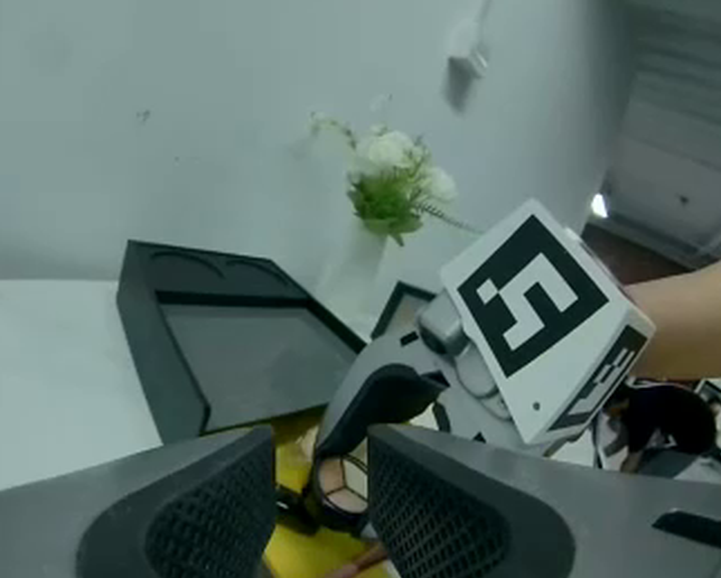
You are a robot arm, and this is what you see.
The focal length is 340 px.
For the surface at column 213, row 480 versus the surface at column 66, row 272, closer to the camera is the surface at column 213, row 480.
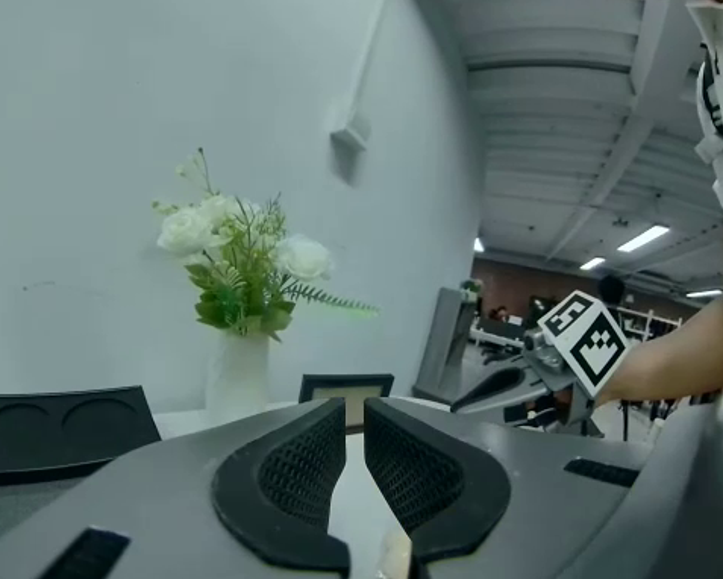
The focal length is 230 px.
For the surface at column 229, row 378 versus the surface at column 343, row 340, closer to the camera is the surface at column 229, row 378.
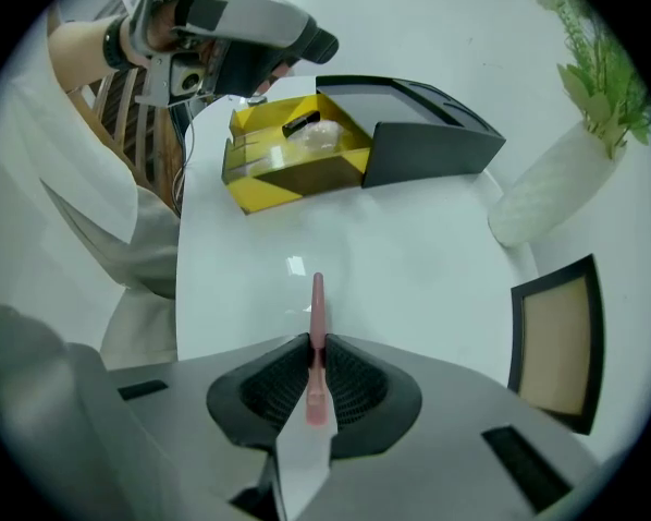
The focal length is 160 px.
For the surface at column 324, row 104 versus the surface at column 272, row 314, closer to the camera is the surface at column 272, row 314.
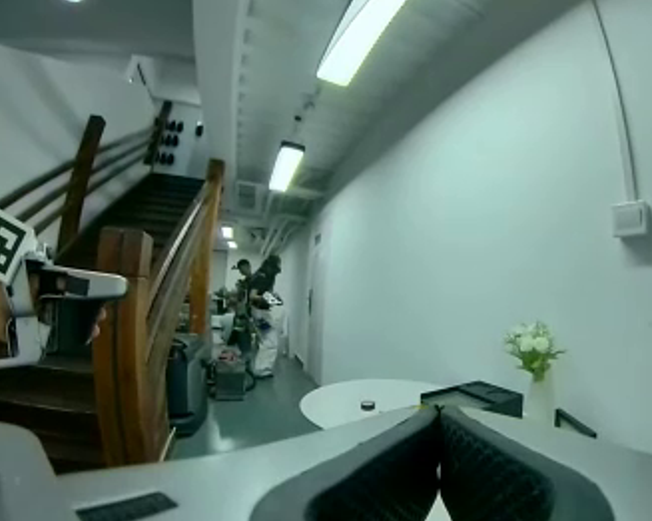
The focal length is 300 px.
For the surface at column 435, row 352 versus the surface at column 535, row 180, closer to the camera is the surface at column 535, row 180.
